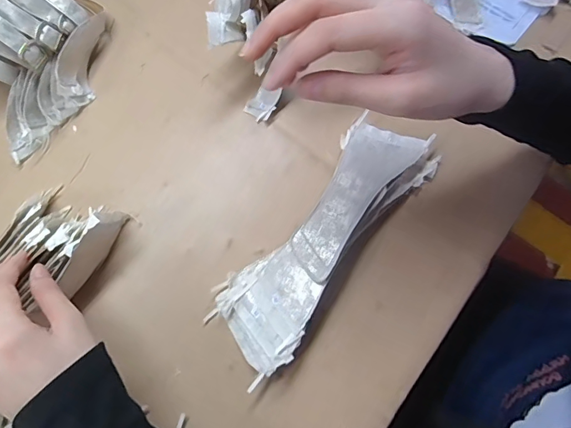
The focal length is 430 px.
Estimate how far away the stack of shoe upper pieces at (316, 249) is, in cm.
38.0
